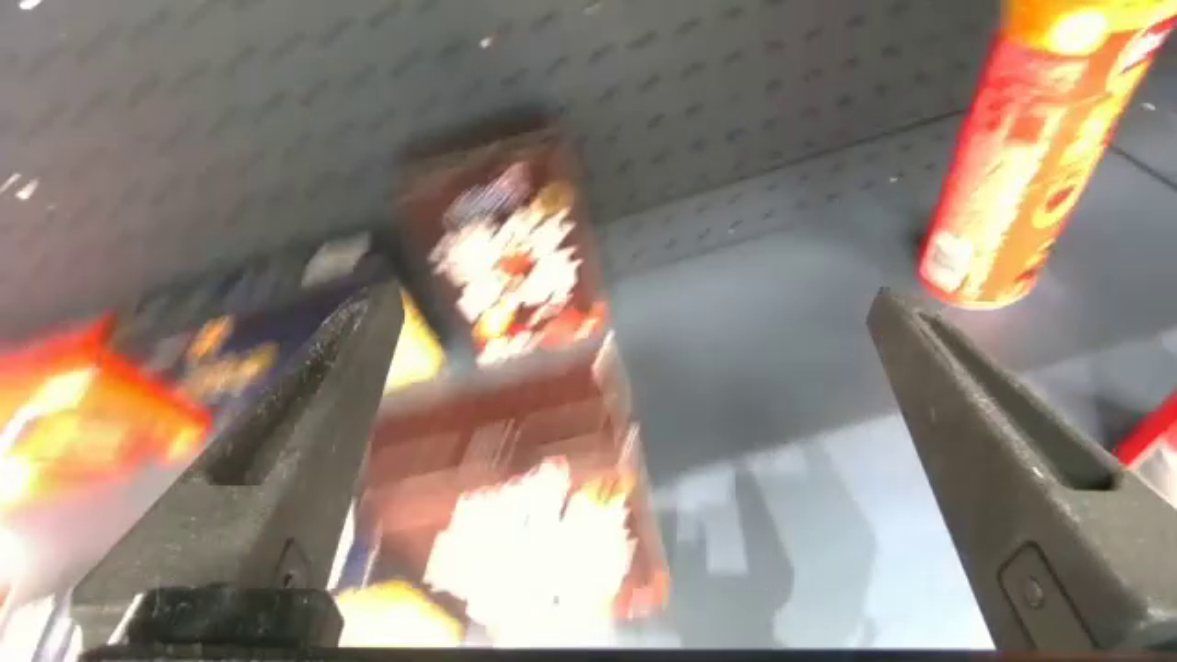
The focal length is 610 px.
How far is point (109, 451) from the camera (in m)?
0.384
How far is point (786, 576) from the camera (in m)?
0.293
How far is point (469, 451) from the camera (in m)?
0.191
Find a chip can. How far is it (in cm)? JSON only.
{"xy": [1012, 157], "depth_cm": 29.8}
